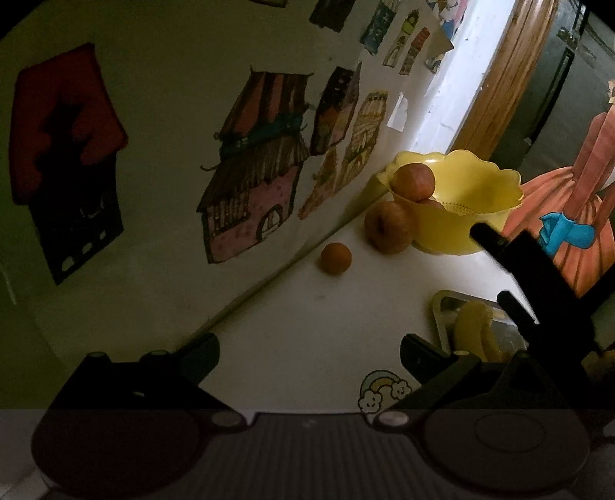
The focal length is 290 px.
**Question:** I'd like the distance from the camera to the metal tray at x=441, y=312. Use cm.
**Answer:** approximately 31.3 centimeters

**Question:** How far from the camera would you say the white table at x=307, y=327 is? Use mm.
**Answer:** approximately 249 millimeters

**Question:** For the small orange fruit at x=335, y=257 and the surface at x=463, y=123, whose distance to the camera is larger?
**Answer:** the surface at x=463, y=123

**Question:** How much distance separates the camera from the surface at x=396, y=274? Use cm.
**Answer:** approximately 34.1 centimeters

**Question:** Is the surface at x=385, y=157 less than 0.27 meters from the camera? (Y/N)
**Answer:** N

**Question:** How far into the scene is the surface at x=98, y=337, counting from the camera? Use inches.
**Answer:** approximately 4.2 inches

